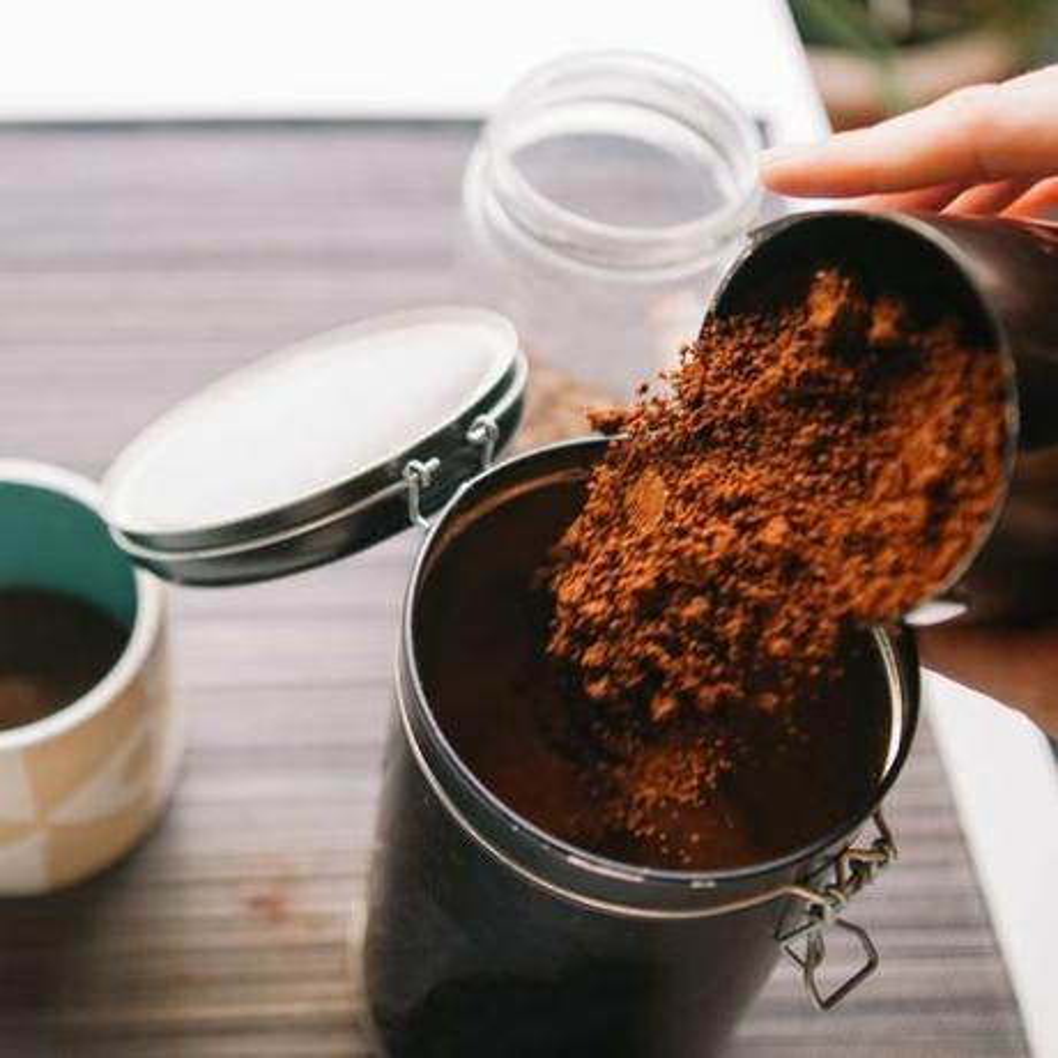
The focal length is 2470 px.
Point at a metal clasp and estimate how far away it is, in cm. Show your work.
Pixel: (831, 916)
Edge pixels: (808, 992), (877, 813)
Apparent span = sqrt((877 - 808)^2 + (992 - 813)^2) = 192 px
Real span ≈ 4.3 cm
Depth = focal length * real span / apparent span = 2470 * 4.3 / 192 = 55.3 cm
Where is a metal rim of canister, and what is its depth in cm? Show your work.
Pixel: (576, 852)
Edge pixels: (396, 668), (847, 847)
Apparent span = sqrt((847 - 396)^2 + (847 - 668)^2) = 485 px
Real span ≈ 10.2 cm
Depth = focal length * real span / apparent span = 2470 * 10.2 / 485 = 51.9 cm
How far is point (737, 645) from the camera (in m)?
0.532
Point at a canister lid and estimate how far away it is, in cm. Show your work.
Pixel: (316, 449)
Edge pixels: (118, 537), (523, 357)
Apparent span = sqrt((523 - 118)^2 + (537 - 357)^2) = 443 px
Real span ≈ 11.0 cm
Depth = focal length * real span / apparent span = 2470 * 11.0 / 443 = 61.3 cm
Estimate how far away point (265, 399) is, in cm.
63.6
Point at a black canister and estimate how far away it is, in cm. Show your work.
Pixel: (557, 900)
Edge pixels: (401, 638), (727, 1033)
Apparent span = sqrt((727 - 401)^2 + (1033 - 638)^2) = 512 px
Real span ≈ 11.6 cm
Depth = focal length * real span / apparent span = 2470 * 11.6 / 512 = 56.0 cm
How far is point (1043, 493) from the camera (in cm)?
49.2
